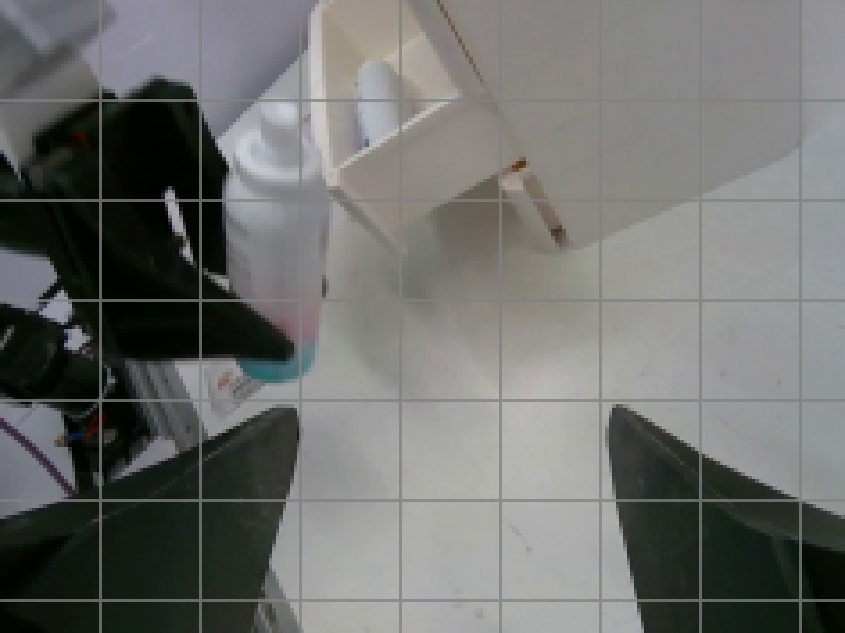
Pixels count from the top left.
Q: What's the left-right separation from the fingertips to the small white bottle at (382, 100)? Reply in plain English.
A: 6.7 centimeters left to line up with the small white bottle at (382, 100).
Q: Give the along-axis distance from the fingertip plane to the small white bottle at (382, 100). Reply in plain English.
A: 33.8 centimeters.
